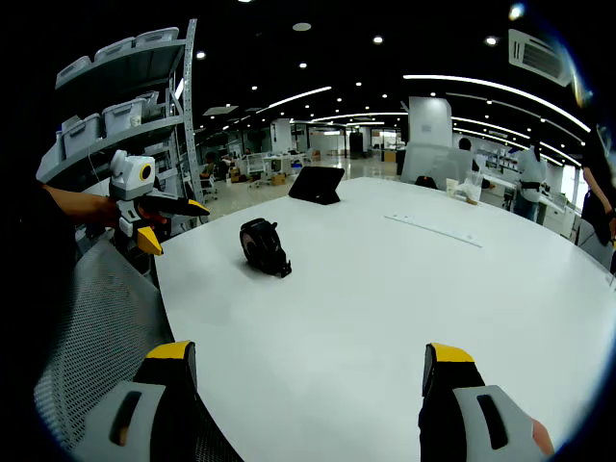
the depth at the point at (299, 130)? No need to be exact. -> Estimated at 4.60 m.
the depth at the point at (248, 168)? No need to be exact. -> Estimated at 4.03 m.
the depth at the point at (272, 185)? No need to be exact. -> Estimated at 3.92 m.
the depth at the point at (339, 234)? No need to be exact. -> Estimated at 0.47 m.
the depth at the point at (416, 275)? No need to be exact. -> Estimated at 0.31 m.
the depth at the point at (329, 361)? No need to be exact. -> Estimated at 0.20 m.
